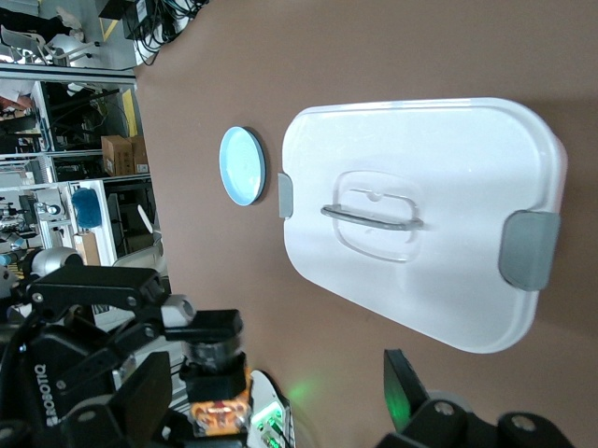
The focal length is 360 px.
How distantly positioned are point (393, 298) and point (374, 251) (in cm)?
5.7

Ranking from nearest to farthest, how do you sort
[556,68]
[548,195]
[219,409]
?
1. [219,409]
2. [548,195]
3. [556,68]

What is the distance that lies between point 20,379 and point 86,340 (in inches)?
1.57

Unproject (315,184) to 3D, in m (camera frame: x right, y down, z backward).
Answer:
(0.018, -0.052, -0.461)

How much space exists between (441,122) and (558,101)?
15.8cm

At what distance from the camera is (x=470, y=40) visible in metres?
0.431

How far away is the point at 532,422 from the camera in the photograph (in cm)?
9.3

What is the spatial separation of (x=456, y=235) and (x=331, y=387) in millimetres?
545

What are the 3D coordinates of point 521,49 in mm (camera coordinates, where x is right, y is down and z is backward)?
(243, -195, -395)

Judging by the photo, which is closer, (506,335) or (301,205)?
(506,335)

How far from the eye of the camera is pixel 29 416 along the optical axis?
0.658 feet

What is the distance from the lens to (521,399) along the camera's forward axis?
469 millimetres

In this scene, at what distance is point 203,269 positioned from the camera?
116.3 cm

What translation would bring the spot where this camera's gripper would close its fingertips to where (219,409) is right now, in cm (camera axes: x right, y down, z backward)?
(-3.6, 4.5, -4.2)

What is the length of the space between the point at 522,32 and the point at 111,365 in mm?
490

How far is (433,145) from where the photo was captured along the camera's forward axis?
337 millimetres

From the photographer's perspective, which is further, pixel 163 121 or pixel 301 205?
pixel 163 121

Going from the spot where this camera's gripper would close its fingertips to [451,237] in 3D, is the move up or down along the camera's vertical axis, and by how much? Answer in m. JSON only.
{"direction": "up", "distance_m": 0.048}

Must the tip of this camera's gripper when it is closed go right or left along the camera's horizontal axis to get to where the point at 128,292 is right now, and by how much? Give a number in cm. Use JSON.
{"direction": "left", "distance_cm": 7.8}

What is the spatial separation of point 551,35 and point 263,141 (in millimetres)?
532

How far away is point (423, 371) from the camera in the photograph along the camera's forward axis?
0.572 meters

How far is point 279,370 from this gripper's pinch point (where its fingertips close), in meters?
0.804

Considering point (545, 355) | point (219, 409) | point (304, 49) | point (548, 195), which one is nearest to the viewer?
point (219, 409)

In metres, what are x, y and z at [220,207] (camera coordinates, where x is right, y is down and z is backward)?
(-0.222, -0.049, -0.991)

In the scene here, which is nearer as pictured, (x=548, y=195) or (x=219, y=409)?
(x=219, y=409)

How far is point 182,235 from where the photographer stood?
4.079 feet

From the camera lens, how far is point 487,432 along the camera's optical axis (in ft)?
0.325
